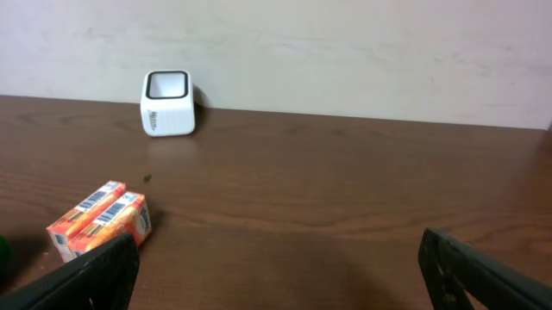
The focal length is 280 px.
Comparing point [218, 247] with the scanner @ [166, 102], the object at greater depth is the scanner @ [166, 102].
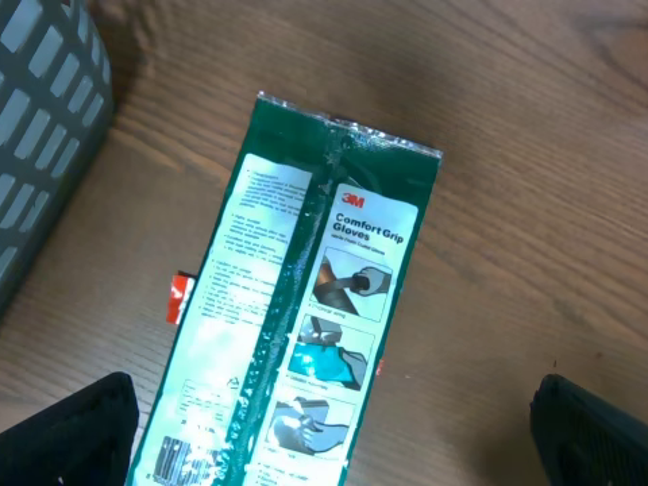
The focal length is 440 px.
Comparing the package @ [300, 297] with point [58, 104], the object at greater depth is the package @ [300, 297].
